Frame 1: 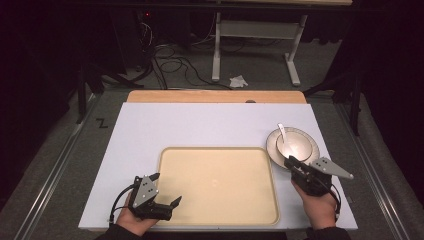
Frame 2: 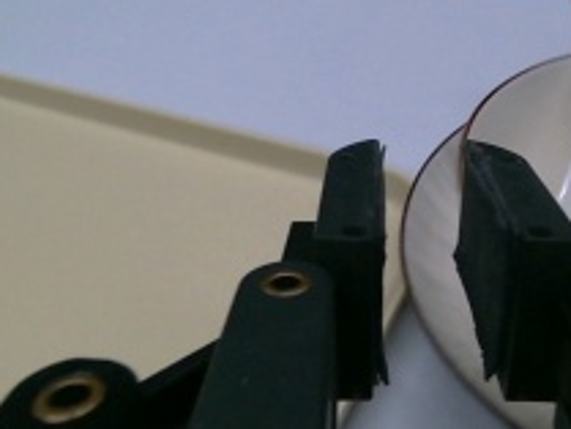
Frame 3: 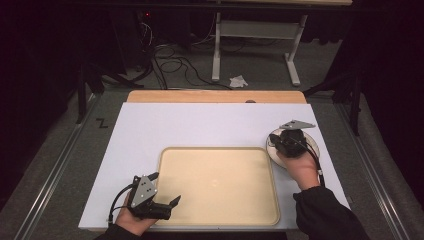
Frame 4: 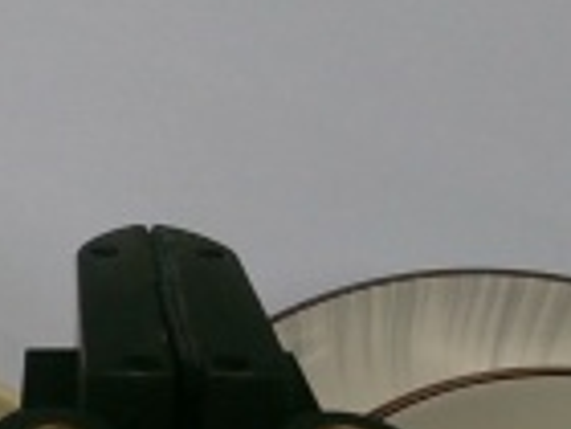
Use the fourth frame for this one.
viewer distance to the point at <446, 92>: 0.280 meters.
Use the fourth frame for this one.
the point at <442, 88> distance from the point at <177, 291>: 0.197 meters.
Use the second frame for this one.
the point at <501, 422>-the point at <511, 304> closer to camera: The point at <511, 304>.
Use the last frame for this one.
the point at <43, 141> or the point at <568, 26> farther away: The point at <568, 26>.
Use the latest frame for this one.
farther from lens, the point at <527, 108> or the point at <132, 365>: The point at <527, 108>.
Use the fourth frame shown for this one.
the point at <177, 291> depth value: 0.097 meters.
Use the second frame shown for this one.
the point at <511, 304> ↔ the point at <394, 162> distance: 0.199 meters.
